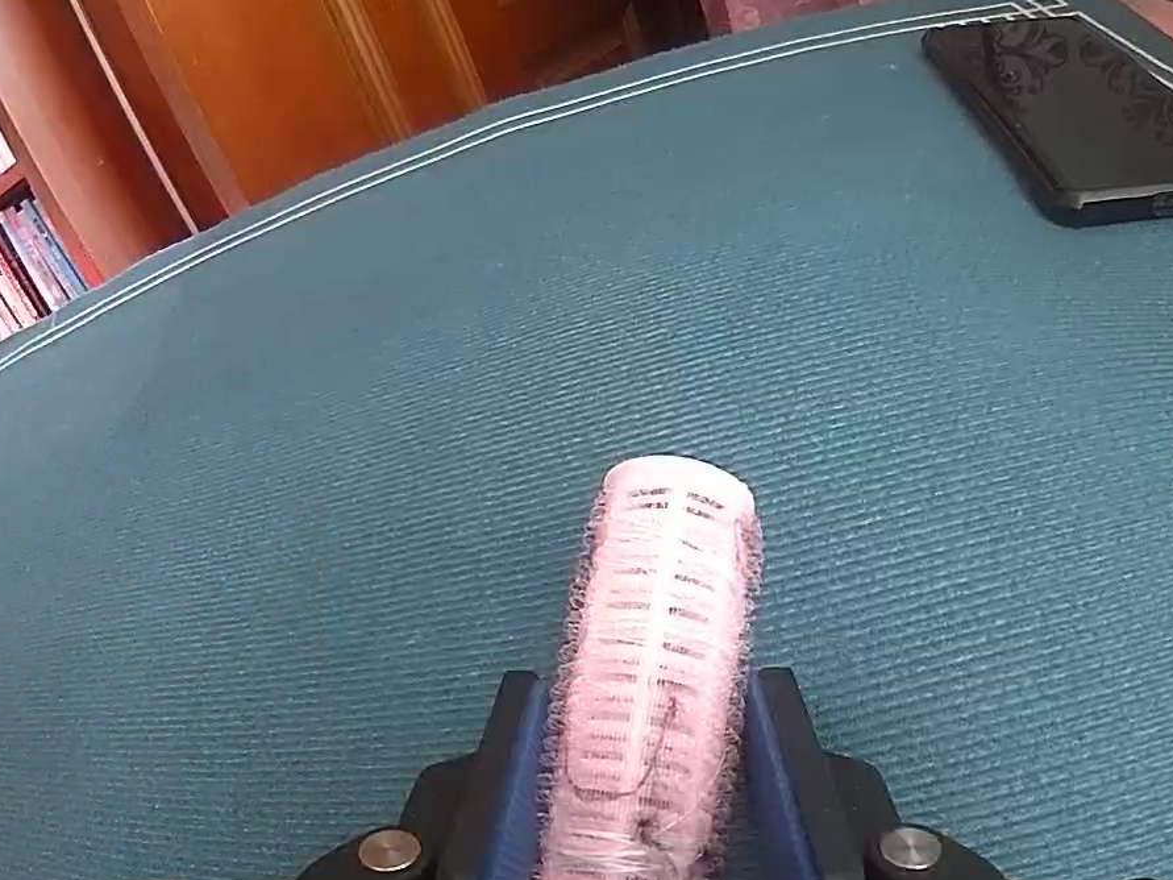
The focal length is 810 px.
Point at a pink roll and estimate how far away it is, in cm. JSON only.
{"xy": [656, 630], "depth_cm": 11.2}
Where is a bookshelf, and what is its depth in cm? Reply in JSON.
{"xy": [78, 166], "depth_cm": 82.6}
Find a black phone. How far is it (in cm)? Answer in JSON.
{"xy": [1102, 141], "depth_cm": 19.6}
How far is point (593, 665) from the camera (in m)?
0.113
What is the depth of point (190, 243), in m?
0.403
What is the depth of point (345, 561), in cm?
18.0
